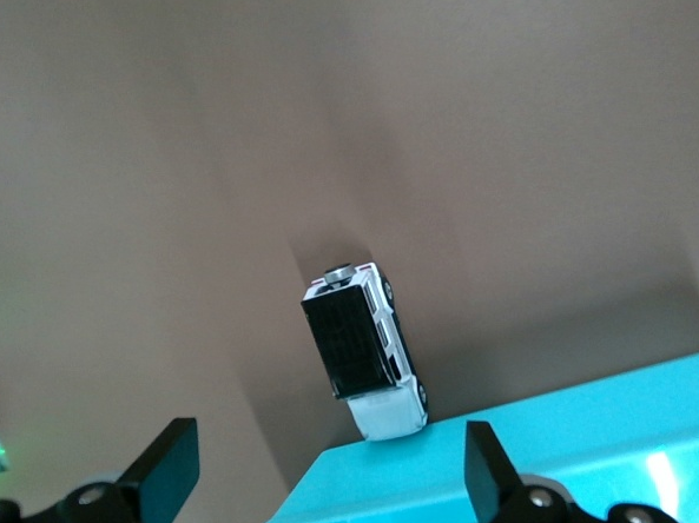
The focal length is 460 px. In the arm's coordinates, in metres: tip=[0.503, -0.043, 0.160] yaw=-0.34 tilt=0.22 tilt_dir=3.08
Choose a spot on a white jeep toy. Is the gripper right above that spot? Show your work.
White jeep toy: pixel (366, 351)
Where the gripper would land: (388, 326)
Error right in the image ≈ -0.011 m
Error up in the image ≈ -0.011 m
Image right, in the arm's axes = (cos(yaw), sin(yaw)) = (cos(-0.34), sin(-0.34)) = (0.943, -0.333)
Image up, in the arm's axes = (-sin(yaw), cos(yaw)) = (0.333, 0.943)
Move = error right · image right + error up · image up = -0.011 · (0.943, -0.333) + (-0.011) · (0.333, 0.943) = (-0.014, -0.007) m
New position = tip + move = (0.503, -0.043) + (-0.014, -0.007) = (0.489, -0.050) m
Distance to move = √((-0.014)² + (-0.007)²) = 0.016 m
Lined up (within 0.02 m)? 0.016 < 0.02, so yes
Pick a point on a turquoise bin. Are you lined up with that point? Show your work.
Turquoise bin: pixel (575, 437)
Where the gripper would land: (388, 326)
Error right in the image ≈ 0.104 m
Error up in the image ≈ -0.045 m
Image right, in the arm's axes = (cos(yaw), sin(yaw)) = (cos(-0.34), sin(-0.34)) = (0.943, -0.333)
Image up, in the arm's axes = (-sin(yaw), cos(yaw)) = (0.333, 0.943)
Move = error right · image right + error up · image up = 0.104 · (0.943, -0.333) + (-0.045) · (0.333, 0.943) = (0.083, -0.077) m
New position = tip + move = (0.503, -0.043) + (0.083, -0.077) = (0.586, -0.120) m
Distance to move = √(0.083² + (-0.077)²) = 0.113 m
Lined up (within 0.02 m)? 0.113 ≥ 0.02, so no
